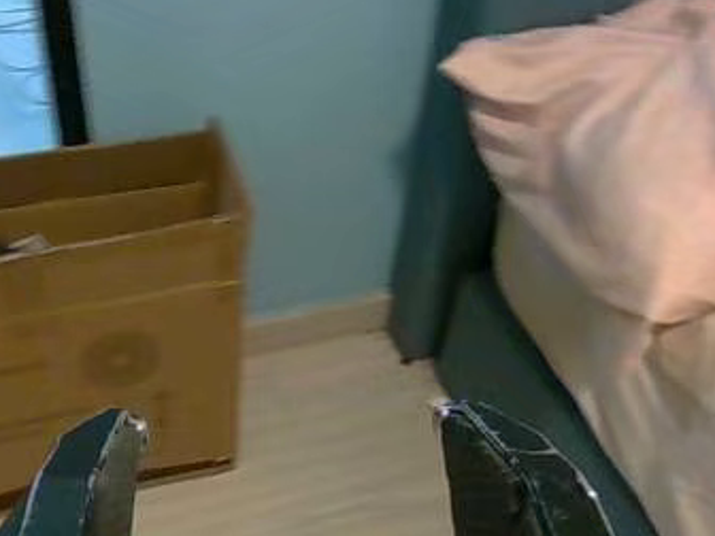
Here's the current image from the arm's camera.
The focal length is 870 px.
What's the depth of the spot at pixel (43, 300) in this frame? 78.3 centimetres from the camera.
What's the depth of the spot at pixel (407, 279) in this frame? 118.2 centimetres from the camera.
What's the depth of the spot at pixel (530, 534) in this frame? 8.1 centimetres from the camera.
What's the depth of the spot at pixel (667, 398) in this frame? 79.0 centimetres from the camera.
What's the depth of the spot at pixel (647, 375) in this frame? 80.8 centimetres from the camera.
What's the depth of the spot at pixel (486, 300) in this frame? 105.4 centimetres from the camera.
